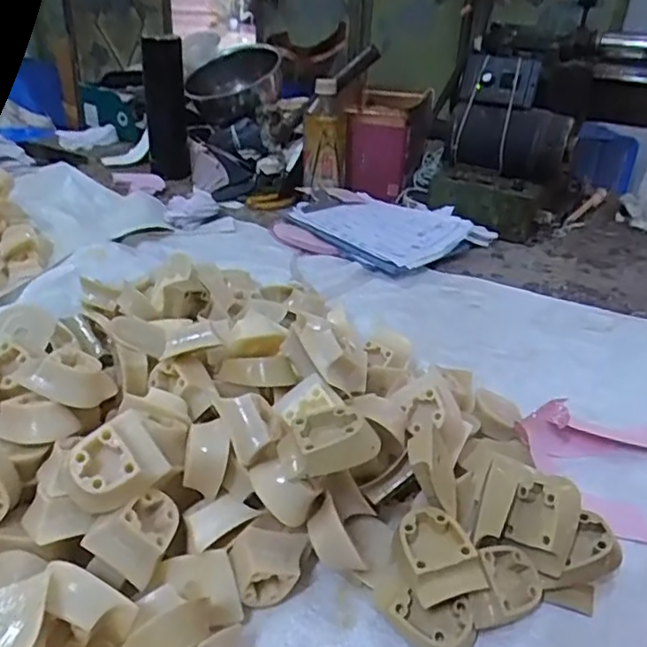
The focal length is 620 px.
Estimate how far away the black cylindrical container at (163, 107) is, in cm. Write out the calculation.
Endpoints: (162, 37), (172, 179)
Actual size ≈ 22.9 cm
Size in the image = √((172 − 162)² + (179 − 37)²) = 142 px
Distance = focal length × actual size / size in the image = 620 × 22.9 / 142 = 100.0 cm
